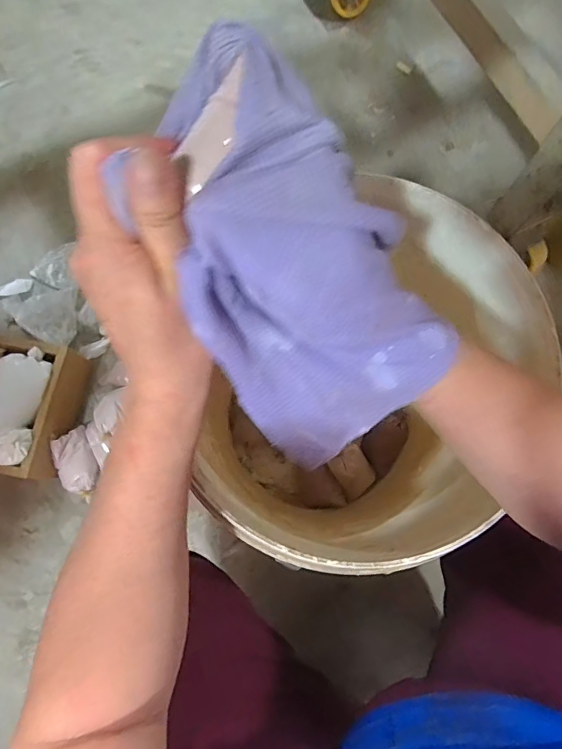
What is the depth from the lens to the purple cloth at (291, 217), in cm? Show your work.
Opposite edges: (201, 42), (433, 387)
True size across the view ≈ 20.1 cm
Size in the image = √((433 − 201)² + (387 − 42)²) = 416 px
Focal length ≈ 440 px
Depth = focal length × true size ÷ size in the image = 440 × 20.1 ÷ 416 = 21.3 cm
